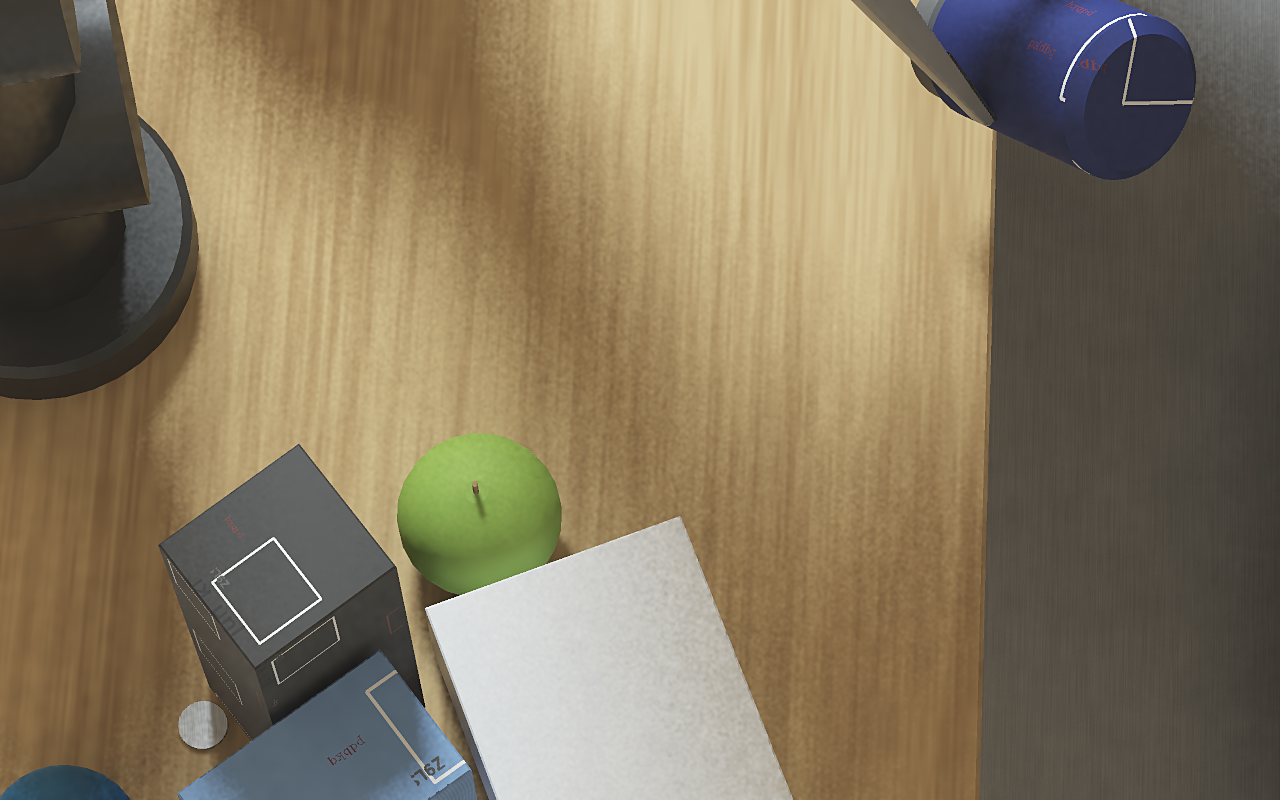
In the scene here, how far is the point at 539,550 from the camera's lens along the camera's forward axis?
1973 mm

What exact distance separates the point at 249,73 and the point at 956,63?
0.344 meters

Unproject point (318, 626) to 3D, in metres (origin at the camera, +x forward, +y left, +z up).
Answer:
(1.804, 0.124, -0.088)

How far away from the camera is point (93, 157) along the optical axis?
1869 millimetres

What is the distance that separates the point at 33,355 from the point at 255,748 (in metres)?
0.255

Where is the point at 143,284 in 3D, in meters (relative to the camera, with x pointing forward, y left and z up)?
(2.027, 0.216, 0.050)

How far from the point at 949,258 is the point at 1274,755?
854 millimetres

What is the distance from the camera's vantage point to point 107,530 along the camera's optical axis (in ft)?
6.648

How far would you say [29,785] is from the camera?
1.928 metres

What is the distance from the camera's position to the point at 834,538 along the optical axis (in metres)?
2.021

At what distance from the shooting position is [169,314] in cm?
203.8

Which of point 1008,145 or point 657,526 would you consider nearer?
point 657,526

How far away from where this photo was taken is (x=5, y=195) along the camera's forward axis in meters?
1.875

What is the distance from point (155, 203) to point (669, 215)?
227 millimetres

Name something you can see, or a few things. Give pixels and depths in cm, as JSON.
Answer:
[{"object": "jar", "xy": [1071, 76], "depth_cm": 191.7}]

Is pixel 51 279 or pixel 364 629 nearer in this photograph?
pixel 364 629

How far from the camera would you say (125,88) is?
6.201 feet

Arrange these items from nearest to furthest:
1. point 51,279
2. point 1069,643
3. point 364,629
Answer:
1. point 364,629
2. point 51,279
3. point 1069,643
